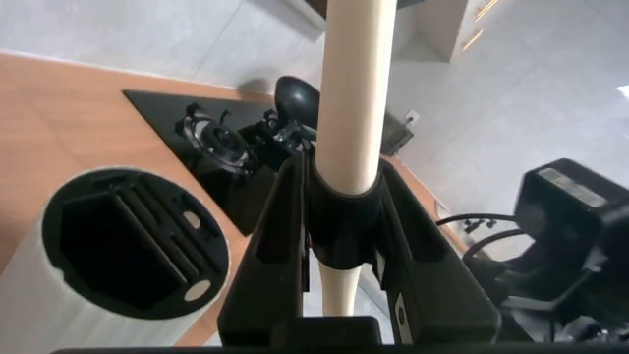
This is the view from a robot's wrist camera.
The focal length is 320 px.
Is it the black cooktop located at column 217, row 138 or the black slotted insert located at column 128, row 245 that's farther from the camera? The black cooktop.
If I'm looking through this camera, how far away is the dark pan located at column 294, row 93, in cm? About 111.7 cm.
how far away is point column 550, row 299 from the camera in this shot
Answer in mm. About 186 mm.
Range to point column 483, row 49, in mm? About 1516 mm.
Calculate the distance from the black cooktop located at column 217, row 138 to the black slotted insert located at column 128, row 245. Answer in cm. About 48.5 cm.
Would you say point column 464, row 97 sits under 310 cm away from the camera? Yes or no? Yes.
